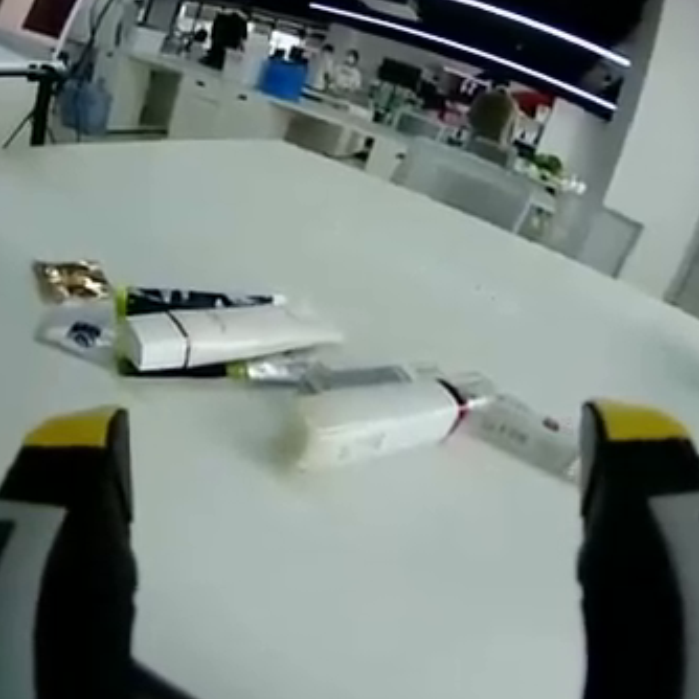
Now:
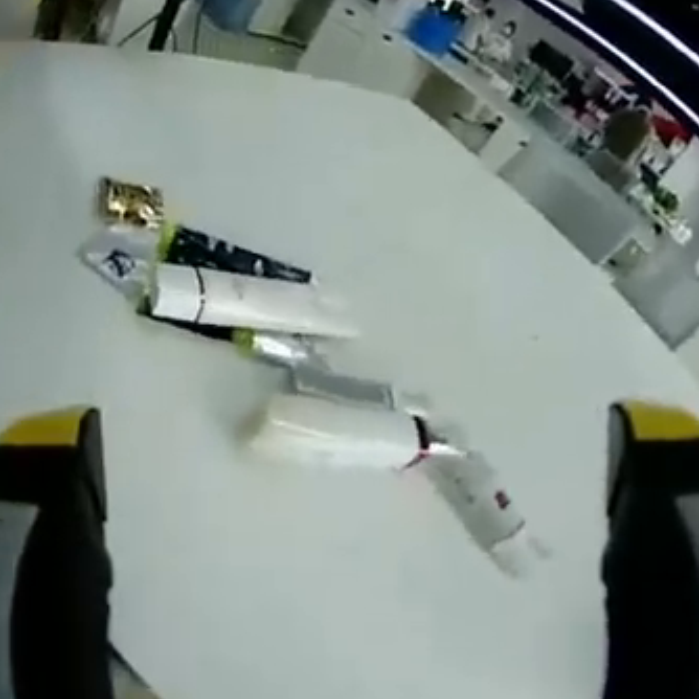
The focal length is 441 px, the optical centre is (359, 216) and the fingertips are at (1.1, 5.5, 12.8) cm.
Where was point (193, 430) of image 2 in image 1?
[225, 466]
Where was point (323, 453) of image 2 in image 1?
[373, 438]
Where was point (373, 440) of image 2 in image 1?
[415, 412]
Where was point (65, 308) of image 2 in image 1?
[42, 385]
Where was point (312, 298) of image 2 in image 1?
[287, 314]
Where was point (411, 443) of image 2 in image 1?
[450, 404]
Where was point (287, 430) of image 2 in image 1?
[328, 431]
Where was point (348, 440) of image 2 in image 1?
[392, 419]
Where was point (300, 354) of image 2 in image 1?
[298, 370]
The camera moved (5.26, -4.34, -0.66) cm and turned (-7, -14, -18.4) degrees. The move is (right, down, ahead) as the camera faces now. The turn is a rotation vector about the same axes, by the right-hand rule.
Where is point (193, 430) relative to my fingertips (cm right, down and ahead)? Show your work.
Same point in image 1: (225, 466)
Lens distortion: significant, but it mostly cancels in the depth
Corrected for the turn = (225, 466) rotated by (7, 14, 18.4) degrees = (284, 356)
Disparity in x = 284 - 193 = 91 px
Pixels from centre = 284 - 359 = -75 px
Depth = (focal length · move right - pixels from centre · move ahead) / disparity = (441 · 5.26 - (-75) · (-0.66)) / 91 = (2319.66 - 49.5) / 91 = 2270.16 / 91 = 24.9 cm
Right of the camera ≈ -10.8 cm
Down from the camera ≈ 13.9 cm
From the fingertips = (right, down, depth) - fingertips = (-10.8, 13.9, 24.9) - (1.1, 5.5, 12.8) = (-11.9, 8.4, 12.1) cm
Between the fingers? no
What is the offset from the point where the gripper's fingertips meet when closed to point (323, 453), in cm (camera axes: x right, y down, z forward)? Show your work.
Same point in image 1: (373, 438)
Lens distortion: significant, but it mostly cancels in the depth
Corrected for the turn = (373, 438) rotated by (7, 14, 18.4) degrees = (417, 388)
Disparity in x = 417 - 323 = 94 px
Pixels from centre = 417 - 359 = 58 px
Depth = (focal length · move right - pixels from centre · move ahead) / disparity = (441 · 5.26 - 58 · (-0.66)) / 94 = (2319.66 - (-38.28)) / 94 = 2357.94 / 94 = 25.1 cm
Right of the camera ≈ -2.3 cm
Down from the camera ≈ 15.0 cm
From the fingertips = (right, down, depth) - fingertips = (-2.3, 15.0, 25.1) - (1.1, 5.5, 12.8) = (-3.4, 9.5, 12.3) cm
Between the fingers? no
